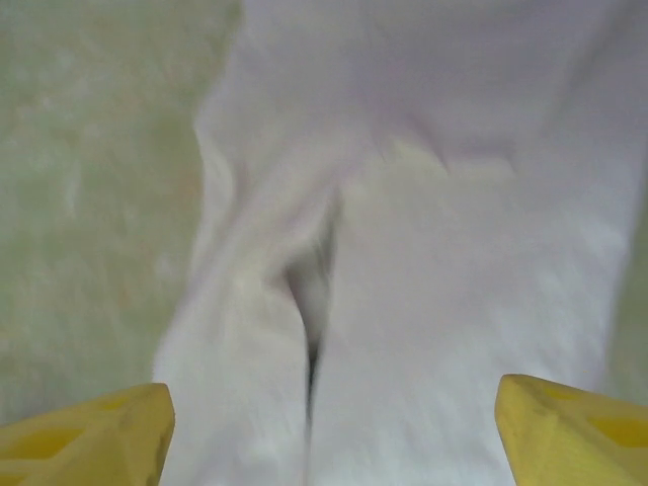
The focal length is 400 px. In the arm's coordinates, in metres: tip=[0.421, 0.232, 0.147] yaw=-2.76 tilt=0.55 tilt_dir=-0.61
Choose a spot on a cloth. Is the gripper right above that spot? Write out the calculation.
Cloth: pixel (462, 137)
Spot straight below the gripper: (409, 313)
Offset right in the image: about 0.030 m
Offset up in the image: about 0.093 m
Image right, in the arm's axes = (cos(yaw), sin(yaw)) = (cos(-2.76), sin(-2.76)) = (-0.928, -0.372)
Image up, in the arm's axes = (-sin(yaw), cos(yaw)) = (0.372, -0.928)
Move = offset right * image right + offset up * image up = 0.030 * (-0.928, -0.372) + 0.093 * (0.372, -0.928) = (0.007, -0.097) m
Target = tip + move = (0.421, 0.232) + (0.007, -0.097) = (0.428, 0.135) m
Length of the move = sqrt(0.007^2 + (-0.097)^2) = 0.097 m
Lined up (within 0.02 m)? 0.097 >= 0.02, so no
